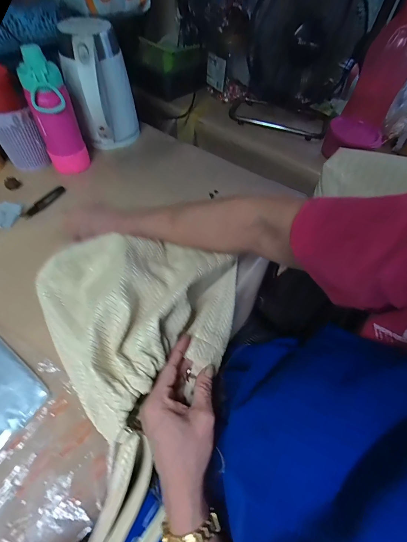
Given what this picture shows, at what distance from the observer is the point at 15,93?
50.6 centimetres

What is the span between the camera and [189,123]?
846mm

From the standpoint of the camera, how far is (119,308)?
287 millimetres

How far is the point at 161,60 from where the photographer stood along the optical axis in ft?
2.55

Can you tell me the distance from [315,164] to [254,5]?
0.43 metres

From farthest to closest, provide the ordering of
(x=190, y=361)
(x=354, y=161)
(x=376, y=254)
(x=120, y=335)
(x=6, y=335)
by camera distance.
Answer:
(x=354, y=161) → (x=6, y=335) → (x=190, y=361) → (x=120, y=335) → (x=376, y=254)

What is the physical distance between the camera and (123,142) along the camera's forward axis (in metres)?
0.65

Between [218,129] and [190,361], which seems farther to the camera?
[218,129]

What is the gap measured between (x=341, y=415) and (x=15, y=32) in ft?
2.67

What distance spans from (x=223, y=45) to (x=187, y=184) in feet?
1.64

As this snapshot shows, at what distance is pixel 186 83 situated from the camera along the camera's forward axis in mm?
844

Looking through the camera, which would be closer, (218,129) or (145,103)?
(218,129)

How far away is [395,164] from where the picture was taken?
0.50m

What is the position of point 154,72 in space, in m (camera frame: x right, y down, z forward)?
(-0.147, -0.594, 0.802)

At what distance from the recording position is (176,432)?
0.26 metres

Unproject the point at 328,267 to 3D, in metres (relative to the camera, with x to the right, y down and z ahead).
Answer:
(0.118, -0.003, 0.253)

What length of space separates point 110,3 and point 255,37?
385mm

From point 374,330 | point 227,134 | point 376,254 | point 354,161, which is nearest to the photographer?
point 376,254

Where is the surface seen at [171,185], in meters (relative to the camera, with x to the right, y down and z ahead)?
(-0.069, -0.185, 0.582)

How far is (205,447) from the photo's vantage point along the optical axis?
255 millimetres

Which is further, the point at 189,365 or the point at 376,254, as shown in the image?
the point at 189,365

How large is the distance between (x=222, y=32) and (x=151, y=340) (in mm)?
868

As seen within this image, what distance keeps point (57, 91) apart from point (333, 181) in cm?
55.3
